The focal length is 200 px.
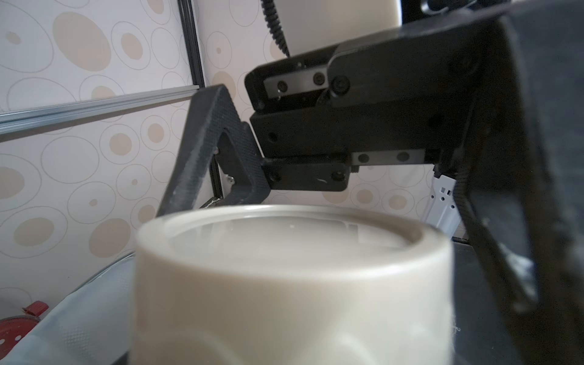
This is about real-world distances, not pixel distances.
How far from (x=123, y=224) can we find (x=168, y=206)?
71.4 centimetres

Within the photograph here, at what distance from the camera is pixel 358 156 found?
11.3cm

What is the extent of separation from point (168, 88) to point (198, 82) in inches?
5.16

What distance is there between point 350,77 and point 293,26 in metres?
0.040

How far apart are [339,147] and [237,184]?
0.062 meters

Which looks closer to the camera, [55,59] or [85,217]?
[55,59]

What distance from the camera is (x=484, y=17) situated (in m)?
0.061

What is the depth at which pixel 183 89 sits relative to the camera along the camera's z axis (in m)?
0.706

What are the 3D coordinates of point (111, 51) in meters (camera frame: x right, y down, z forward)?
(-0.454, -0.312, 0.516)

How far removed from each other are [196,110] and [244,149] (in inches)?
1.15

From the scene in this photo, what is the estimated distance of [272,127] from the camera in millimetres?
115

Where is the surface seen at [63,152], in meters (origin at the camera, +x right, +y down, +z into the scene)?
(-0.515, -0.064, 0.461)

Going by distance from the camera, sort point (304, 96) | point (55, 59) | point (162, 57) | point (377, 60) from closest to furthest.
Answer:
point (377, 60), point (304, 96), point (55, 59), point (162, 57)

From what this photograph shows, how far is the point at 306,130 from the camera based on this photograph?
110 mm

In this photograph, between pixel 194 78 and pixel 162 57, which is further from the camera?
pixel 194 78

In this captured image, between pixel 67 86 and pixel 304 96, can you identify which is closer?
pixel 304 96

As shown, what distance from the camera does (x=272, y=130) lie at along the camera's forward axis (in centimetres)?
11.6

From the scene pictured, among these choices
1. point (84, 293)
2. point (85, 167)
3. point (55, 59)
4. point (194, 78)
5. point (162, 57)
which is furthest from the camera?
point (194, 78)

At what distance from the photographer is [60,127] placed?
1.477ft

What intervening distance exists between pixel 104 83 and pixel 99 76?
15 mm

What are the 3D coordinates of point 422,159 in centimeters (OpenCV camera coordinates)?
(6.6, -1.1, 10.2)

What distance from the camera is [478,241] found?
0.065m

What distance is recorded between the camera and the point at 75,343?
0.754 ft
